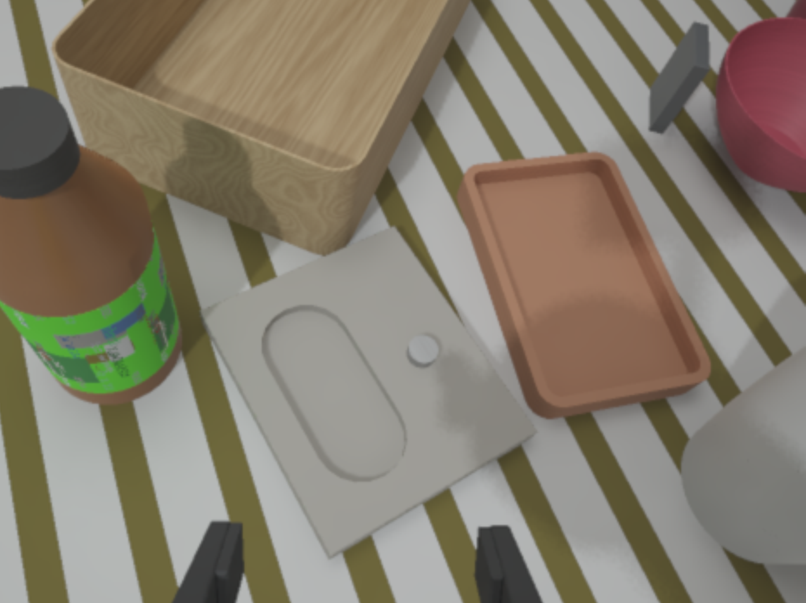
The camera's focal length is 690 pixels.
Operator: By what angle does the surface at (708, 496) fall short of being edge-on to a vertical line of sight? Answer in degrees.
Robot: 7
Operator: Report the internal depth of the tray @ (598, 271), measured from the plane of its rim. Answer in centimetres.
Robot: 1.2
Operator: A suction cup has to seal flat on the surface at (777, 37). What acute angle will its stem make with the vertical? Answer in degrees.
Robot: 71
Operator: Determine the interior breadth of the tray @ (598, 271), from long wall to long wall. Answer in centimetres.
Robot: 7.9
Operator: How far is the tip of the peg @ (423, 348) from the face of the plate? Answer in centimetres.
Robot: 0.6
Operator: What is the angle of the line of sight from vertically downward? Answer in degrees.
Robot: 30
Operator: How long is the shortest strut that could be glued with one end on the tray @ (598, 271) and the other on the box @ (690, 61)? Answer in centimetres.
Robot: 5.3
